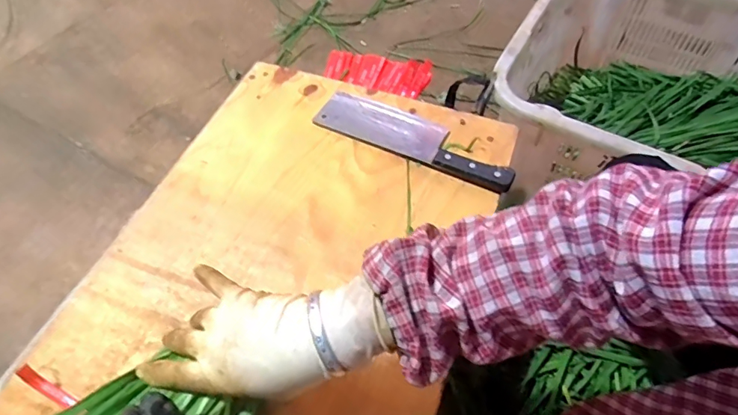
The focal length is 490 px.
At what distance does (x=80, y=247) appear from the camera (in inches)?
41.09

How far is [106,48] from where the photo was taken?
1.375m

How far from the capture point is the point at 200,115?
121.2cm

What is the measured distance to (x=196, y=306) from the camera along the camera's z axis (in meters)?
0.528

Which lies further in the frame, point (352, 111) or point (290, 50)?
point (290, 50)

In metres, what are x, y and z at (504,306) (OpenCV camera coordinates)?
(0.093, 0.067, 0.330)

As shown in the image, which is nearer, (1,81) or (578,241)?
(578,241)

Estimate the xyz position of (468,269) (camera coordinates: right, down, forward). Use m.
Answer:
(0.072, 0.044, 0.349)

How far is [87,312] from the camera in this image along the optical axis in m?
0.538

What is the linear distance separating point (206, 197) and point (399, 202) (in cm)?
23.2

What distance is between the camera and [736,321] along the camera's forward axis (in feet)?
0.839

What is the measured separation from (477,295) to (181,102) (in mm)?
1099

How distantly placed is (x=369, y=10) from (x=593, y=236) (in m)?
1.258

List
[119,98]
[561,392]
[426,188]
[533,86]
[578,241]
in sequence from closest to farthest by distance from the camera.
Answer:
[578,241] < [426,188] < [561,392] < [533,86] < [119,98]

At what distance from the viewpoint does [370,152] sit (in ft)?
2.036

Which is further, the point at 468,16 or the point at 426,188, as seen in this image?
the point at 468,16

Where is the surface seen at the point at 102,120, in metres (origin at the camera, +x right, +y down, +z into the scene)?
(-0.641, -0.212, 1.214)

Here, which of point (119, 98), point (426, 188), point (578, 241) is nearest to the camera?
point (578, 241)

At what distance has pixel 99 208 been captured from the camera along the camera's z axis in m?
1.087

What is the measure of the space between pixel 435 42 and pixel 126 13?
36.56 inches

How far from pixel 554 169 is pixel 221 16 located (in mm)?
1089

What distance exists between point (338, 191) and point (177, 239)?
19.1 cm

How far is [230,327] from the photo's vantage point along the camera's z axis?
15.82 inches
